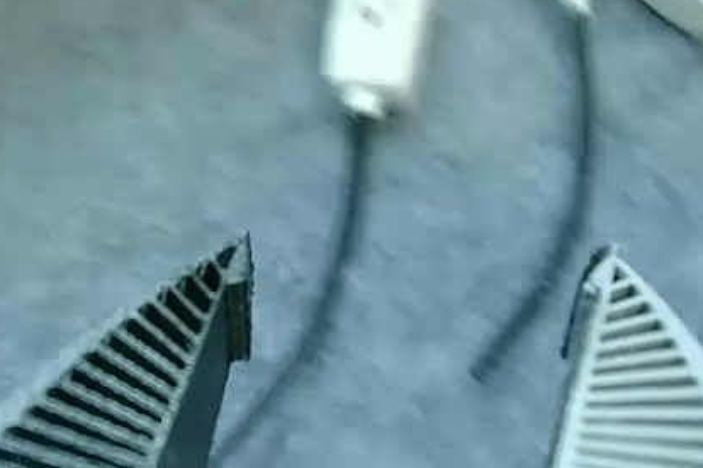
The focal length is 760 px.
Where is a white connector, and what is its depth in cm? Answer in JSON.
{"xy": [381, 7], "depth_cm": 26.1}
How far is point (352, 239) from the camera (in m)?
0.244
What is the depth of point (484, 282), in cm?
22.7
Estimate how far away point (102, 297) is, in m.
0.255
